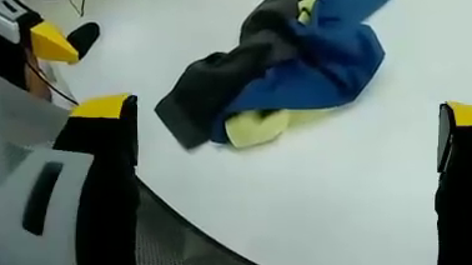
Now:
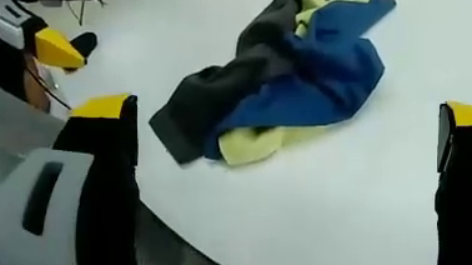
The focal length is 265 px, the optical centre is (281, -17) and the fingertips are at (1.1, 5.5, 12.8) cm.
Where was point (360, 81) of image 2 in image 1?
[361, 65]
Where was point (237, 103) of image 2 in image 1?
[243, 87]
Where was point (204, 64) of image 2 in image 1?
[207, 51]
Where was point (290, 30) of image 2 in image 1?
[293, 17]
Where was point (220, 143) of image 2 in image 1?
[226, 126]
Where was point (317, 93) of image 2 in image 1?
[320, 76]
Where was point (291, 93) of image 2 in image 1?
[296, 76]
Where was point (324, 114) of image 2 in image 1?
[327, 97]
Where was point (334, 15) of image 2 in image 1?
[335, 3]
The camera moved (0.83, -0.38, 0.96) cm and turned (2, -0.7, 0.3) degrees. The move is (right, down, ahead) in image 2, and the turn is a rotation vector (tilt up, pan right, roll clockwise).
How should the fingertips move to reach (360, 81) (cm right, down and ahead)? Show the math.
Same point in image 1: (361, 65)
Lens distortion: too large to triangulate
Depth: about 25.6 cm
Right of the camera: about 8.2 cm
Down from the camera: about 10.3 cm
From the fingertips = (right, down, depth) - fingertips = (8.2, 10.3, 25.6) - (1.1, 5.5, 12.8) = (7.1, 4.8, 12.8) cm
Is that point where the fingertips would close? no
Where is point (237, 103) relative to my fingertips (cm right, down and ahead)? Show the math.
Same point in image 1: (243, 87)
Lens distortion: too large to triangulate
Depth: about 24.8 cm
Right of the camera: about -4.5 cm
Down from the camera: about 12.2 cm
From the fingertips = (right, down, depth) - fingertips = (-4.5, 12.2, 24.8) - (1.1, 5.5, 12.8) = (-5.6, 6.7, 12.0) cm
Is that point where the fingertips would close? no
